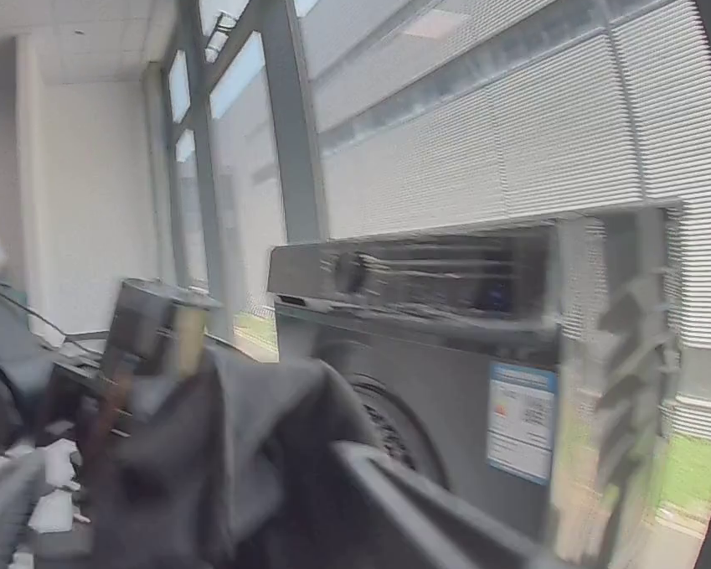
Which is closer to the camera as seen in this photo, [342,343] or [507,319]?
[507,319]

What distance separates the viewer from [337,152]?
65.96 inches

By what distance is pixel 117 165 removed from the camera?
13.851ft

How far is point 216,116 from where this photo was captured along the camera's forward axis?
3116 millimetres

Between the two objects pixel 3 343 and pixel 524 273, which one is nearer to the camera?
pixel 3 343

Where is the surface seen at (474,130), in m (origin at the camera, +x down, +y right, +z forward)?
(-0.388, 0.327, 1.137)

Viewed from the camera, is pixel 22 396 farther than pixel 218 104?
No

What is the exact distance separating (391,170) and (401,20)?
480 millimetres

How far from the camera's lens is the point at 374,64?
141.3cm

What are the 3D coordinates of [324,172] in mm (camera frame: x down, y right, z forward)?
(-457, -114, 1770)

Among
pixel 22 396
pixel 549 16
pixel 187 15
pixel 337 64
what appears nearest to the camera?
pixel 22 396

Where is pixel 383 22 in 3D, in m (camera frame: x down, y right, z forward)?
(-0.855, 0.142, 1.337)

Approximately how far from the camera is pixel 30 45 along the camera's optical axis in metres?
2.903

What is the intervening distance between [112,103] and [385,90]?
426.5cm

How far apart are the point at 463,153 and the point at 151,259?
408.3 centimetres

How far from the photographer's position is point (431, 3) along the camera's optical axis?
1.153m

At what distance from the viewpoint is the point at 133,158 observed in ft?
14.185

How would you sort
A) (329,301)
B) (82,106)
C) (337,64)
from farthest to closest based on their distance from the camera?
(82,106) → (337,64) → (329,301)

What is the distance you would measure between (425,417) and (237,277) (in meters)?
2.576

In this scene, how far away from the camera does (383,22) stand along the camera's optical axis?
1.338 metres

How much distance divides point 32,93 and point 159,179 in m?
1.710

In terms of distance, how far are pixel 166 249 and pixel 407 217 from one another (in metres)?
3.800

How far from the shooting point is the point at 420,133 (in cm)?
130.4
